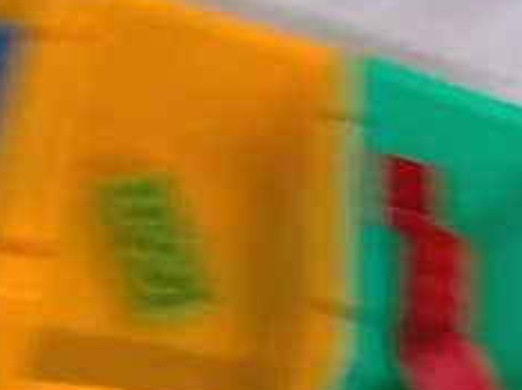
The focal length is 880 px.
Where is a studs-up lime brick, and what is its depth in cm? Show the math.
Position in the image: (152, 239)
Edge pixels: (133, 177), (176, 317)
Apparent size = √((176 - 133)² + (317 - 177)²) = 146 px
Physical size ≈ 6.7 cm
Distance = focal length × physical size / apparent size = 880 × 6.7 / 146 = 40.4 cm
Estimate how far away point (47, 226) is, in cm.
30.2
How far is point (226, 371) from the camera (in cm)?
39.2
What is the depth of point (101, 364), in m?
0.37
